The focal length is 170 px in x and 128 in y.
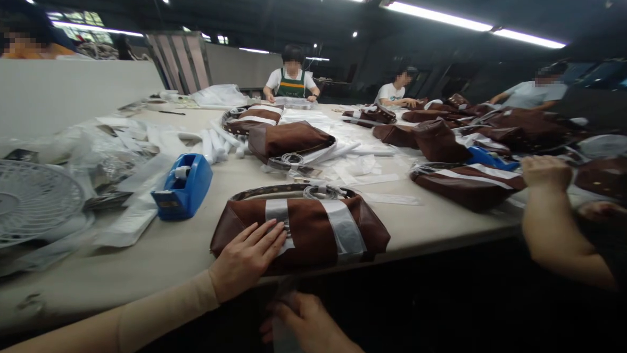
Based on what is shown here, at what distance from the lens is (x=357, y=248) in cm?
31.7

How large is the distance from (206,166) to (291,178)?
0.257 metres

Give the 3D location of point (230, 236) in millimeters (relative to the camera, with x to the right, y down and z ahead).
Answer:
(-152, 145, 306)

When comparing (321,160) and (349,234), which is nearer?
(349,234)

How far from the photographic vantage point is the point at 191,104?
1137 millimetres

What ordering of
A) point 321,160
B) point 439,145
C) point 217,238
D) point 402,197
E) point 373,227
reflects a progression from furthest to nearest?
point 439,145 → point 321,160 → point 402,197 → point 373,227 → point 217,238

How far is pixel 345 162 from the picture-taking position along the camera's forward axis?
70.8 centimetres

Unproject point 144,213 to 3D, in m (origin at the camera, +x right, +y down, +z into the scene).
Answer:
(-0.363, 0.107, 0.343)

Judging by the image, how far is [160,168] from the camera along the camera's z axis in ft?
1.378

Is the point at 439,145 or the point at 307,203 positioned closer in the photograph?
the point at 307,203

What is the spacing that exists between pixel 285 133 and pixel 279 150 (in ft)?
0.317

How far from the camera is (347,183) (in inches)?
23.37

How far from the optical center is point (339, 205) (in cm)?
38.0

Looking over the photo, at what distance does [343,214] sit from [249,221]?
19.0 centimetres

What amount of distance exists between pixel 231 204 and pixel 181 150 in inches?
13.63

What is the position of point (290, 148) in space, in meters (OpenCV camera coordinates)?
(-0.083, -0.130, 0.589)

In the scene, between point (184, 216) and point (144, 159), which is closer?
point (184, 216)

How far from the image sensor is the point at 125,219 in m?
0.317

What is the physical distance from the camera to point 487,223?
536 millimetres

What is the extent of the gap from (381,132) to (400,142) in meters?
0.128

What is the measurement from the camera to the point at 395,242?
0.412 meters

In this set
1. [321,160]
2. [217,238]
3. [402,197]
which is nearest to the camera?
[217,238]

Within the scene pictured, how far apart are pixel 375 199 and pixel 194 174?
1.665ft
